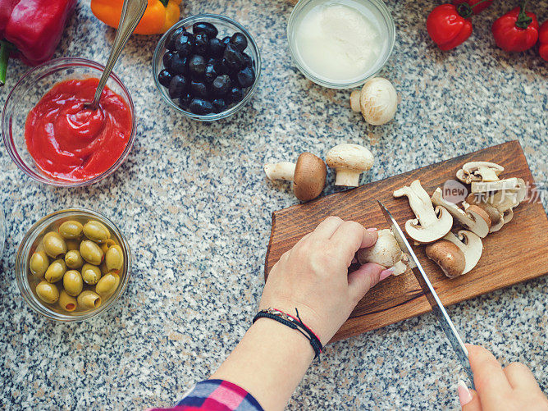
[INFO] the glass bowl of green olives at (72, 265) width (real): 0.110 meters
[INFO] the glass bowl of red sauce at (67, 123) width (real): 0.130 meters
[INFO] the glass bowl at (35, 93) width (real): 0.133 meters
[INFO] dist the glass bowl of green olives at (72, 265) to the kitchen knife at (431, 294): 0.334 meters
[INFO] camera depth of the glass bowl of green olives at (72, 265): 0.579 meters
